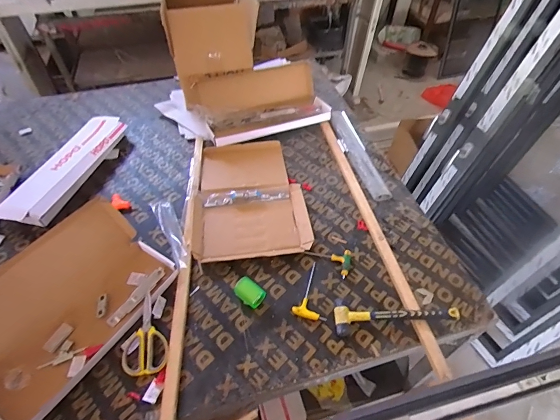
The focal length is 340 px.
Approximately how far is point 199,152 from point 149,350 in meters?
0.619

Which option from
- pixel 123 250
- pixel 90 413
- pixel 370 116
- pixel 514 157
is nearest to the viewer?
pixel 90 413

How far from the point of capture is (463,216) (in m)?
2.003

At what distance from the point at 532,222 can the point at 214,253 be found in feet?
6.477

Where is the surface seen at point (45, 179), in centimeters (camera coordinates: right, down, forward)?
(-68.7, -8.9, 100.4)

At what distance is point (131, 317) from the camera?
76.3cm

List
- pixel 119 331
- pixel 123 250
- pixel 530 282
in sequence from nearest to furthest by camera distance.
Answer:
pixel 119 331, pixel 123 250, pixel 530 282

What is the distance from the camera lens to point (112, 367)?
0.706 m

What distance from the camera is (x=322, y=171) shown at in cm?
106.4

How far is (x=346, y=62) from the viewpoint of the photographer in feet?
8.044

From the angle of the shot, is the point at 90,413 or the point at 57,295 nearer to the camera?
the point at 90,413

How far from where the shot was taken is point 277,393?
2.250ft

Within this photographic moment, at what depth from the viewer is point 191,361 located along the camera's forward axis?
707 mm

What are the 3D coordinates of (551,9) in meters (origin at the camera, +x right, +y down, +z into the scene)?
(1.014, -0.748, 1.284)

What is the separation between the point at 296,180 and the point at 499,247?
4.879ft

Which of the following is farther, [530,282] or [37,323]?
[530,282]

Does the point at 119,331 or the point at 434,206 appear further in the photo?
the point at 434,206

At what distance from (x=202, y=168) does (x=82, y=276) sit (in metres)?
0.440

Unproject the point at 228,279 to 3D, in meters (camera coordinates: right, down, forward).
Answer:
(-0.124, 0.168, 0.830)

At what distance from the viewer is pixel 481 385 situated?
62.6cm

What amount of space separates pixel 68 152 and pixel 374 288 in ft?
3.266

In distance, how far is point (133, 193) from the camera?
1.028 meters

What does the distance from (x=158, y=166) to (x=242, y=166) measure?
0.918 ft
